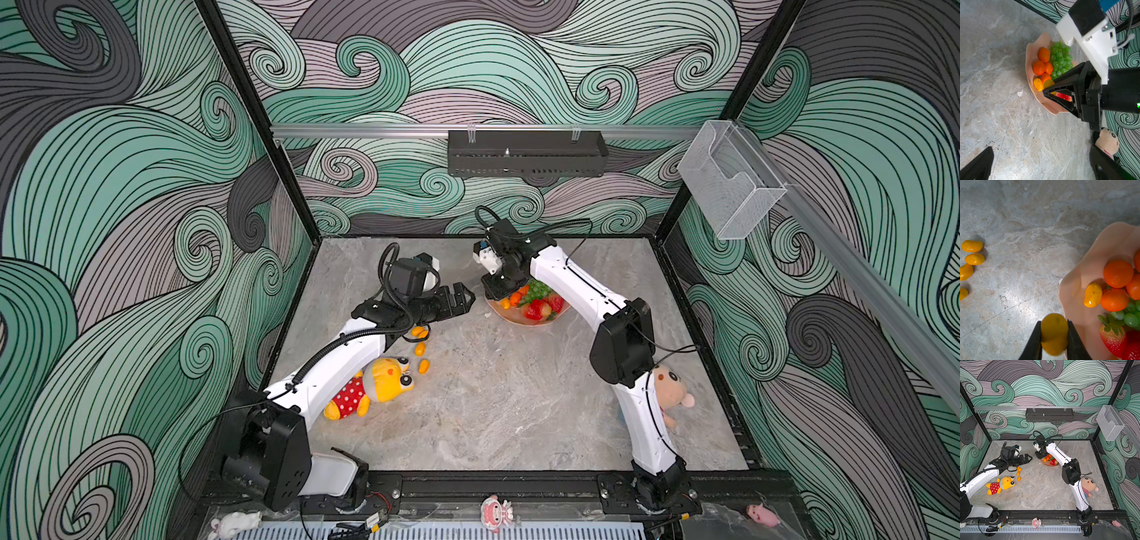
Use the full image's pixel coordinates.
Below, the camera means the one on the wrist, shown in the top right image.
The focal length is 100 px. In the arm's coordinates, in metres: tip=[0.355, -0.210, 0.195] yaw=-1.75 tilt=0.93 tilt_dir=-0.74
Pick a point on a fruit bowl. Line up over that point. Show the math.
Fruit bowl: at (1030, 52)
Spot straight below the gripper: (994, 134)
Offset right in the image ≈ 0.059 m
Offset up in the image ≈ 0.205 m
Image right, in the arm's axes = (cos(yaw), sin(yaw)) = (cos(-1.75), sin(-1.75)) = (-0.178, -0.984)
Image up, in the arm's axes = (-sin(yaw), cos(yaw)) = (0.984, -0.178)
Move = offset right * image right + offset up * image up = 0.059 * (-0.178, -0.984) + 0.205 * (0.984, -0.178) = (0.191, -0.095) m
New position = tip + move = (0.355, -0.210) + (0.191, -0.095) = (0.546, -0.305) m
Distance to move = sqrt(0.191^2 + (-0.095)^2) = 0.213 m
Already lined up (within 0.02 m)? 0.213 >= 0.02, so no
